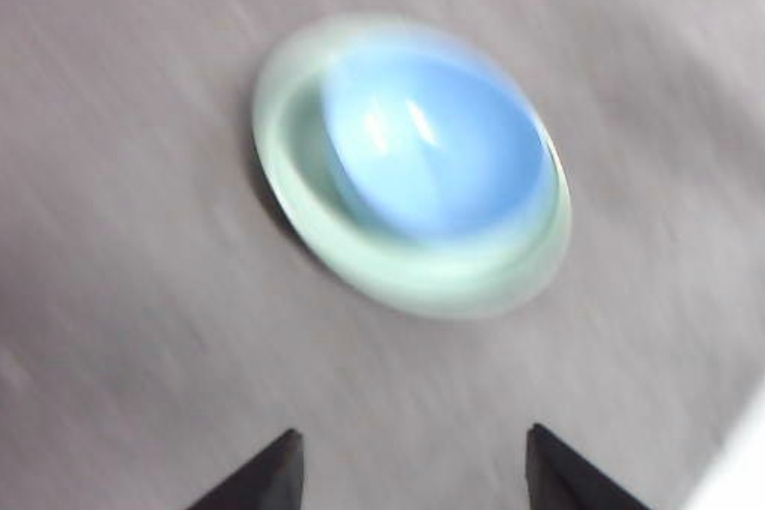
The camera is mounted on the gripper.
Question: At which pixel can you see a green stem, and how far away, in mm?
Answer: Not in frame.

Question: Give a pixel on a bowl, and its distance along the optical axis in mm.
Answer: (430, 140), 450 millimeters

